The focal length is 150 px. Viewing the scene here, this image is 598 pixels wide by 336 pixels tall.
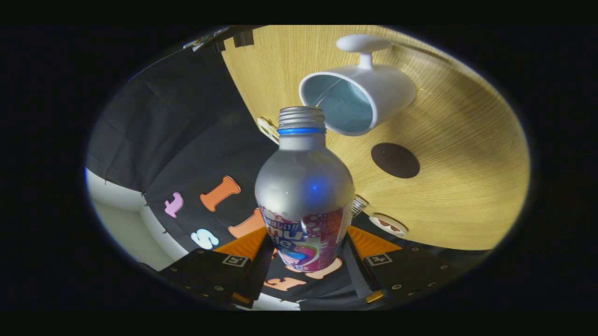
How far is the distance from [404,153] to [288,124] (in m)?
0.192

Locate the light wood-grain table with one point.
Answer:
(467, 164)

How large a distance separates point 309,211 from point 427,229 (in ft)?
1.256

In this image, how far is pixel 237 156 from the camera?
0.766 metres

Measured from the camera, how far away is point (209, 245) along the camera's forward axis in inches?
25.06

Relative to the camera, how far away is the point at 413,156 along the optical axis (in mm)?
179

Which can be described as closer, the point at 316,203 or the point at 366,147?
the point at 316,203

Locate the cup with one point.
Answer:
(362,96)

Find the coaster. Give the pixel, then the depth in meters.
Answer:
(395, 160), 0.217 meters

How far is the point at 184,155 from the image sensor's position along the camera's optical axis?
0.714 m

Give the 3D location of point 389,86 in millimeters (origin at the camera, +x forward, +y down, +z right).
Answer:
(86, -79, 68)

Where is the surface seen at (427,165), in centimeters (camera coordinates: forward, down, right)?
(16.5, -1.4, 17.8)

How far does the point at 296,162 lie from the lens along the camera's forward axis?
0.273 feet

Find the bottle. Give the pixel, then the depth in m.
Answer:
(303, 186), 0.079 m

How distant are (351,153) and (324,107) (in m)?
0.195

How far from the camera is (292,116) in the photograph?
8.2 cm

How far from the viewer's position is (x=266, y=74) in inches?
11.45

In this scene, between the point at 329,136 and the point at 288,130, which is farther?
the point at 329,136

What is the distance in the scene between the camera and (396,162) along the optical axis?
0.218 meters

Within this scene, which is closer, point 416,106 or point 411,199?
point 416,106

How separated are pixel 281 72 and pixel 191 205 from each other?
2.761 feet
